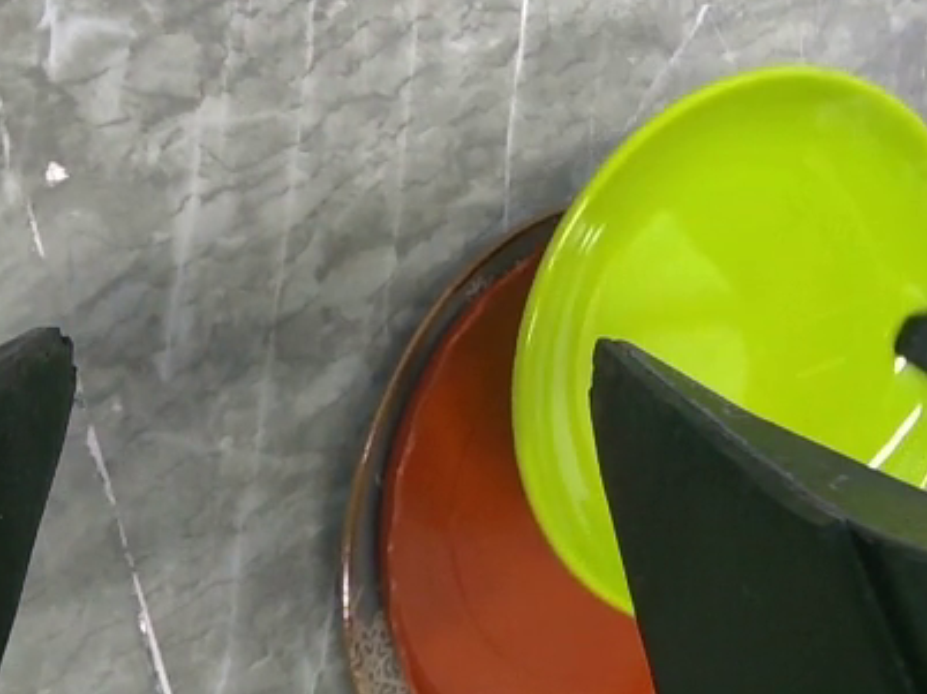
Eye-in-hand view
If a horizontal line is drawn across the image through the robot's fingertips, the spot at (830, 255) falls above it.
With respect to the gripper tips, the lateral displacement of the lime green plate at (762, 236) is 4.5 inches right.
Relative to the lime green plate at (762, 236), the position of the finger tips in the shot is lower.
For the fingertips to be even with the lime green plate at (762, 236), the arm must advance 3.2 inches.
